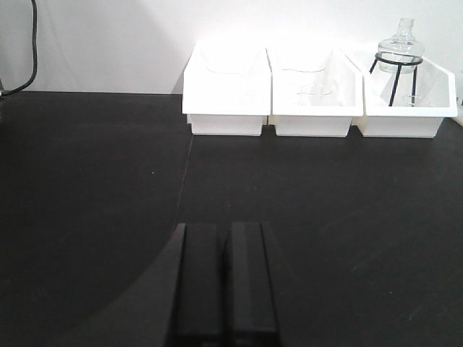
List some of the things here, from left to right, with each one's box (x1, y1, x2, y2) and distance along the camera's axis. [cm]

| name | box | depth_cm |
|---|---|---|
| white plastic bin | [182, 43, 271, 136] | 75.7 |
| white plastic bin | [268, 46, 363, 137] | 67.7 |
| white plastic bin | [345, 47, 457, 138] | 65.6 |
| black metal stand | [370, 53, 423, 106] | 65.3 |
| clear glass bottle | [378, 18, 425, 74] | 62.9 |
| clear glass | [402, 95, 430, 107] | 70.8 |

